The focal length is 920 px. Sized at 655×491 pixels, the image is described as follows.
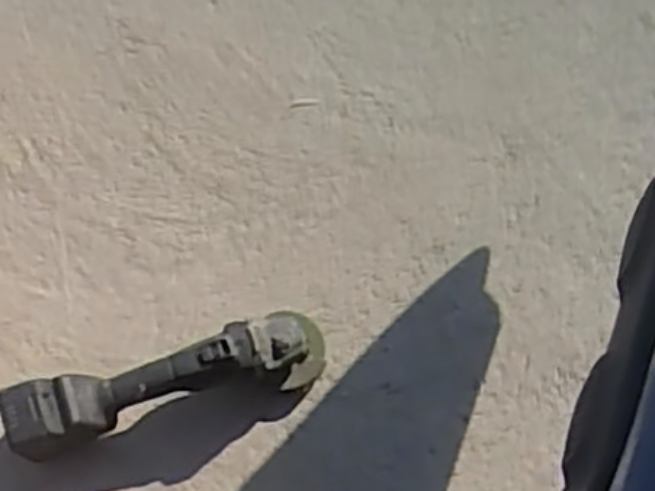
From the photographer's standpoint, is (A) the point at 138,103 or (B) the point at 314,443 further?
(A) the point at 138,103

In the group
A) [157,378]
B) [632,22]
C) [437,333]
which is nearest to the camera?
[157,378]

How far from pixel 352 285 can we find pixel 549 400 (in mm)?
293

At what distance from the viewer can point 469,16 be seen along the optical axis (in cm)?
145.8

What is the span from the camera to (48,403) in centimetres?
106.1

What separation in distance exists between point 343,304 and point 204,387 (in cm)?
21.5

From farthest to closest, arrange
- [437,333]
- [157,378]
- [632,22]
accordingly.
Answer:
[632,22] → [437,333] → [157,378]

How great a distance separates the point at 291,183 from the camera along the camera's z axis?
1.28 m

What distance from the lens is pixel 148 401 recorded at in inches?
44.90

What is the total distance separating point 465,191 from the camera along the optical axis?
1281mm

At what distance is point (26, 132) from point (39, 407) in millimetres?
426

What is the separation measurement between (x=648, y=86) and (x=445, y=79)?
300mm

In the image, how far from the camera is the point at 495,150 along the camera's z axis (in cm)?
130.5

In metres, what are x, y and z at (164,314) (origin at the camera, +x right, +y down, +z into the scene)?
(-0.212, 0.090, 1.201)

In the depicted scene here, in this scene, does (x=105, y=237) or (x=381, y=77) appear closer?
(x=105, y=237)

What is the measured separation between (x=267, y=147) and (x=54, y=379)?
43.7 centimetres

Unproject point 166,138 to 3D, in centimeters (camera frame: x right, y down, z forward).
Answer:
(-22.8, -15.1, 130.4)

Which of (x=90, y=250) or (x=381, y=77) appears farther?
(x=381, y=77)

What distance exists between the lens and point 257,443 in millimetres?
1140

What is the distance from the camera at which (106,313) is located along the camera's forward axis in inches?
47.33

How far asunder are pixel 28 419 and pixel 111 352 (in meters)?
0.15

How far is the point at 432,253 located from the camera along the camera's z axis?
1240 millimetres

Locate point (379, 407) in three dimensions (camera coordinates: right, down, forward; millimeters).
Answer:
(67, 207, 1177)
